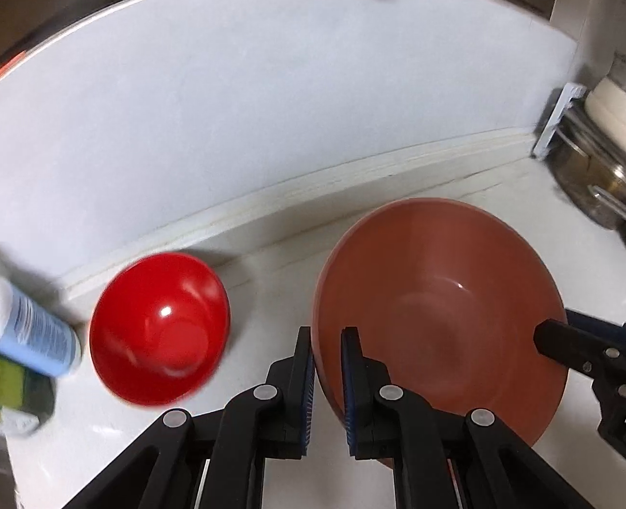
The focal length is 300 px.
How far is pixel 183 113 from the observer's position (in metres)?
0.166

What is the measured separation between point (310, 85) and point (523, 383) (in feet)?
0.747

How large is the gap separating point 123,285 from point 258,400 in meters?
0.189

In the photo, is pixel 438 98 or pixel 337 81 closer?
pixel 337 81

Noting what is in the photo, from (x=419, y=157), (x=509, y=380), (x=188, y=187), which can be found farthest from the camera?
(x=419, y=157)

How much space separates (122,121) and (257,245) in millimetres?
169

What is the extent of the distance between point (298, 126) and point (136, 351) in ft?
0.732

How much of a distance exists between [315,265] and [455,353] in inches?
6.41

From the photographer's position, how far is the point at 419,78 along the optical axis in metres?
0.219

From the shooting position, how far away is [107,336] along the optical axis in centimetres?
18.4

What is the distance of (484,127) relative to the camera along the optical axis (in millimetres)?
312

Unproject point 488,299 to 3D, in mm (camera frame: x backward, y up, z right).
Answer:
(-141, -24, 96)

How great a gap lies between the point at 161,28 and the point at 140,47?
0.016 m

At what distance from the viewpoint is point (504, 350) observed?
0.412 ft

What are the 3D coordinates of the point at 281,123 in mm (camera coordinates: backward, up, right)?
(-207, 98, -25)

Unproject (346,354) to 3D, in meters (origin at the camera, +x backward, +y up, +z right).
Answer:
(-0.093, -0.032, 0.011)

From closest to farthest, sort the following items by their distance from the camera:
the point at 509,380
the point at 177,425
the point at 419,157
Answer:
the point at 177,425 < the point at 509,380 < the point at 419,157

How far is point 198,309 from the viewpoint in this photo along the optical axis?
8.89 inches

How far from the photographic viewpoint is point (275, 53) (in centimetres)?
16.1

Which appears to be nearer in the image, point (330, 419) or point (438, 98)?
point (330, 419)

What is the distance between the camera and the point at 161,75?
13.8cm

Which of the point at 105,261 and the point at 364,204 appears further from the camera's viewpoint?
the point at 364,204

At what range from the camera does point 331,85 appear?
0.646 ft
